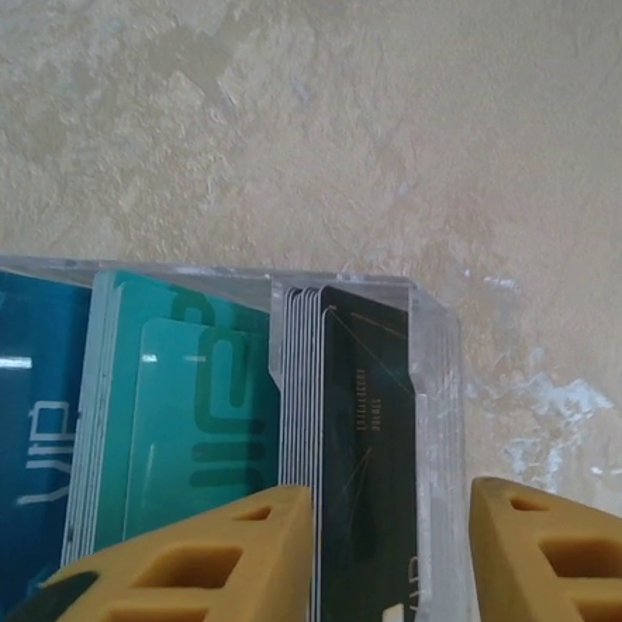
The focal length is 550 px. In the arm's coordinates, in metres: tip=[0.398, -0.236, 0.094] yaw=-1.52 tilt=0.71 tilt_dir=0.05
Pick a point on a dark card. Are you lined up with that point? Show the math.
Dark card: pixel (366, 434)
Spot straight below the gripper: (384, 488)
Error right in the image ~ -0.004 m
Error up in the image ~ 0.012 m
Image right, in the arm's axes = (cos(yaw), sin(yaw)) = (cos(-1.52), sin(-1.52)) = (0.051, -0.999)
Image up, in the arm's axes = (-sin(yaw), cos(yaw)) = (0.999, 0.051)
Move = error right * image right + error up * image up = -0.004 * (0.051, -0.999) + 0.012 * (0.999, 0.051) = (0.012, 0.005) m
Target = tip + move = (0.398, -0.236) + (0.012, 0.005) = (0.410, -0.231) m
Length of the move = sqrt(0.012**2 + 0.005**2) = 0.013 m
Lined up (within 0.02 m)? 0.013 < 0.02, so yes
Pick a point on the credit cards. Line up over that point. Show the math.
Credit cards: pixel (183, 405)
Spot straight below the gripper: (384, 488)
Error right in the image ~ -0.044 m
Error up in the image ~ 0.018 m
Image right, in the arm's axes = (cos(yaw), sin(yaw)) = (cos(-1.52), sin(-1.52)) = (0.051, -0.999)
Image up, in the arm's axes = (-sin(yaw), cos(yaw)) = (0.999, 0.051)
Move = error right * image right + error up * image up = -0.044 * (0.051, -0.999) + 0.018 * (0.999, 0.051) = (0.016, 0.045) m
Target = tip + move = (0.398, -0.236) + (0.016, 0.045) = (0.414, -0.191) m
Length of the move = sqrt(0.016**2 + 0.045**2) = 0.048 m
Lined up before the move (within 0.02 m)? 0.048 >= 0.02, so no
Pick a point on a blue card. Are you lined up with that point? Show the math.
Blue card: pixel (0, 448)
Spot straight below the gripper: (384, 488)
Error right in the image ~ -0.076 m
Error up in the image ~ 0.009 m
Image right, in the arm's axes = (cos(yaw), sin(yaw)) = (cos(-1.52), sin(-1.52)) = (0.051, -0.999)
Image up, in the arm's axes = (-sin(yaw), cos(yaw)) = (0.999, 0.051)
Move = error right * image right + error up * image up = -0.076 * (0.051, -0.999) + 0.009 * (0.999, 0.051) = (0.005, 0.076) m
Target = tip + move = (0.398, -0.236) + (0.005, 0.076) = (0.403, -0.160) m
Length of the move = sqrt(0.005**2 + 0.076**2) = 0.076 m
Lined up (within 0.02 m)? 0.076 >= 0.02, so no
